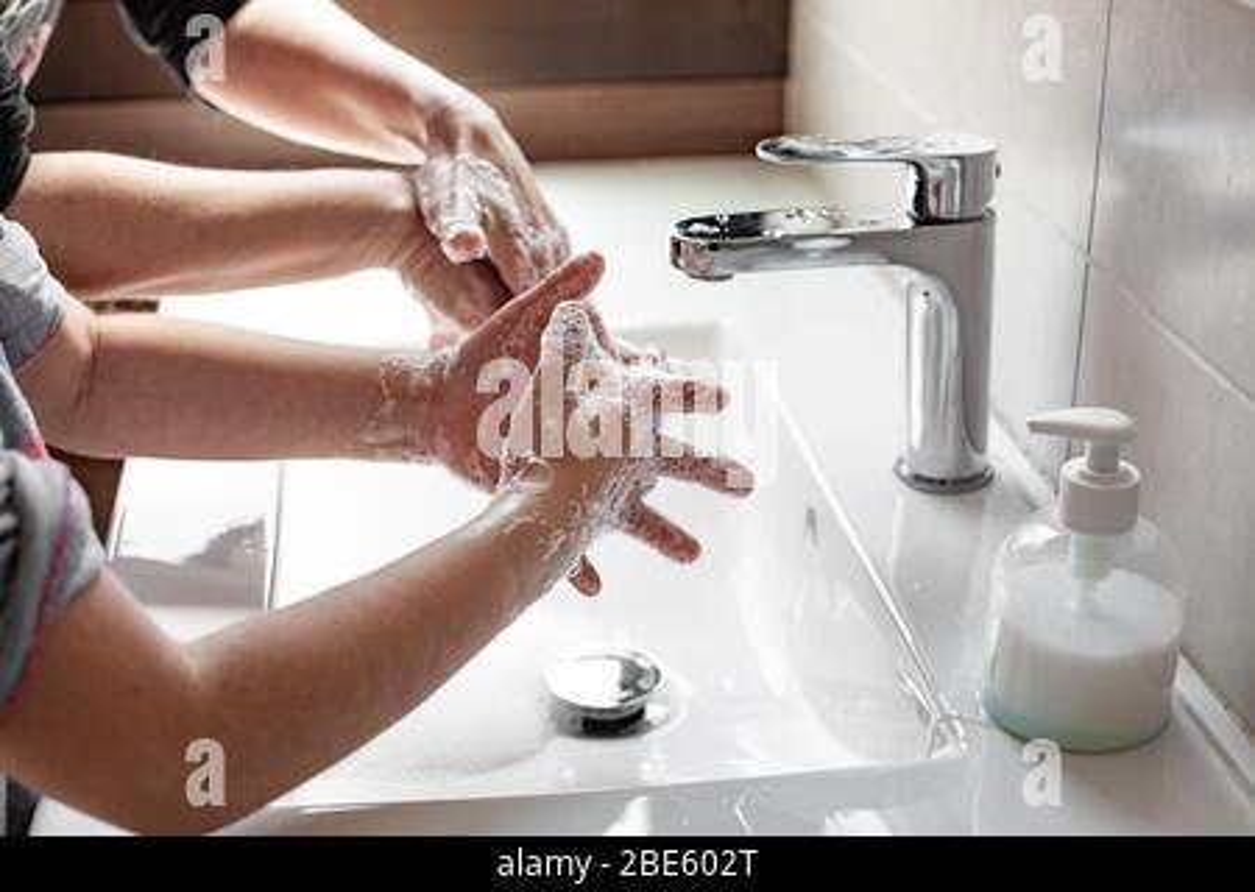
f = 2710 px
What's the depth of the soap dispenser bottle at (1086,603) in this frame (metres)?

1.18 m

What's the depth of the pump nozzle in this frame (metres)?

1.15 m

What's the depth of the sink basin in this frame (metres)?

1.47 m

